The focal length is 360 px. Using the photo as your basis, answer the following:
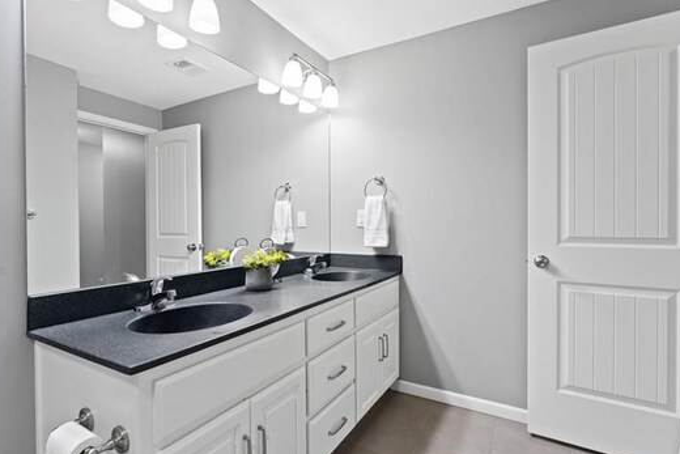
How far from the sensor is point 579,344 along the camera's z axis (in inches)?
72.1

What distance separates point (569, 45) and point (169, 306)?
7.19 feet

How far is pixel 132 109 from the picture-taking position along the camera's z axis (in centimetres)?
139

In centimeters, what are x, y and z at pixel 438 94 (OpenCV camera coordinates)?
(59, -80, 222)

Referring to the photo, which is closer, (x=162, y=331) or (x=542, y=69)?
(x=162, y=331)

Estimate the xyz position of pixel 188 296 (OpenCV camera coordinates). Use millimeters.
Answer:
(-672, 307, 1545)

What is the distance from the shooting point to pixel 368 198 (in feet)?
7.67

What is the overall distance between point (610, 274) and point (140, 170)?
2.17 meters

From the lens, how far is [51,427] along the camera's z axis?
100 centimetres

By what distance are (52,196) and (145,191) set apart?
0.37 metres

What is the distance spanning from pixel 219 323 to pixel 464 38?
2068 mm

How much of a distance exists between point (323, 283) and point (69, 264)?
3.80 feet

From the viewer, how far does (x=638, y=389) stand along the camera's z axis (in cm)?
172

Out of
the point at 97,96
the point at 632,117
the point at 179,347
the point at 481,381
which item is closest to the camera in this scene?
the point at 179,347

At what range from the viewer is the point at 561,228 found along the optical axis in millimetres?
1860

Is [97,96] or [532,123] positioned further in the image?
[532,123]

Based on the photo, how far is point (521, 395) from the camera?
2066 millimetres

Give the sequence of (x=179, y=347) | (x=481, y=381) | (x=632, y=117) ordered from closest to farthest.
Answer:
(x=179, y=347)
(x=632, y=117)
(x=481, y=381)

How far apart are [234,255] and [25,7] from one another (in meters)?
1.20

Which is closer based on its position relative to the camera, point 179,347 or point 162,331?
point 179,347

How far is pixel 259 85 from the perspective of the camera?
1985mm

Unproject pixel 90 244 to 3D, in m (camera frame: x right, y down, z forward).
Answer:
(-0.89, 0.06, 1.23)

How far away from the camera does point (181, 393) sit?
2.93 ft
